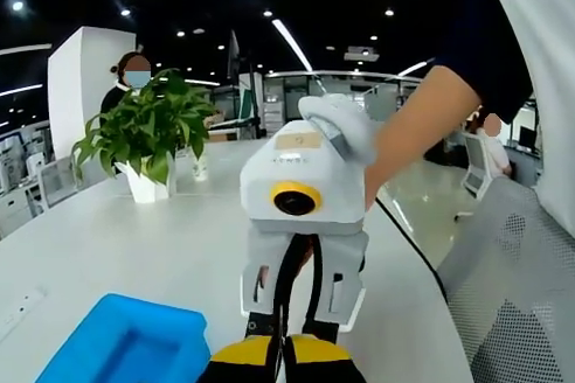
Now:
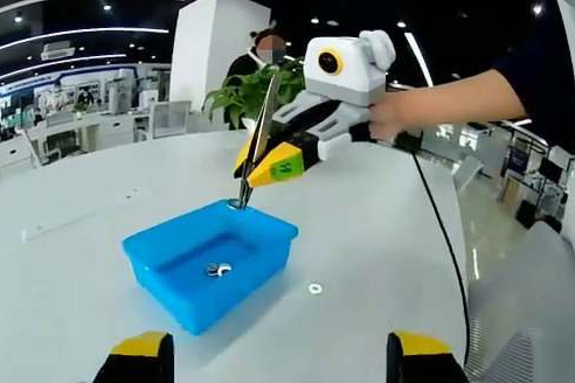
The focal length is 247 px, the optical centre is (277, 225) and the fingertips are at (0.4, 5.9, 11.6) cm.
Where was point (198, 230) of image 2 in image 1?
[97, 343]
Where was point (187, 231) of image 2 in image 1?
[86, 351]
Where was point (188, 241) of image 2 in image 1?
[88, 367]
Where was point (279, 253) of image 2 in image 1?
[197, 359]
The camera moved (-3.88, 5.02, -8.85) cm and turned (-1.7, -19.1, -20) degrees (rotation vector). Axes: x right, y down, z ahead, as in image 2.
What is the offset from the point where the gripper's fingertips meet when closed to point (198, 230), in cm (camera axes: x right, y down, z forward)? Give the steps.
Match in image 1: (97, 343)
Lens distortion: too large to triangulate
Estimated depth ≈ 30.9 cm
Right of the camera ≈ -10.3 cm
Down from the camera ≈ 0.6 cm
From the fingertips = (right, down, depth) − fingertips = (-10.3, 0.6, 30.9) − (0.4, 5.9, 11.6) = (-10.7, -5.3, 19.3) cm
Is that point where the fingertips would close? no
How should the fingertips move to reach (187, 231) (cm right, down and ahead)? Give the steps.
Match in image 1: (86, 351)
Lens distortion: too large to triangulate
Estimated depth ≈ 29.5 cm
Right of the camera ≈ -11.3 cm
Down from the camera ≈ 0.7 cm
From the fingertips = (right, down, depth) − fingertips = (-11.3, 0.7, 29.5) − (0.4, 5.9, 11.6) = (-11.7, -5.2, 17.9) cm
Is that point where the fingertips would close? no
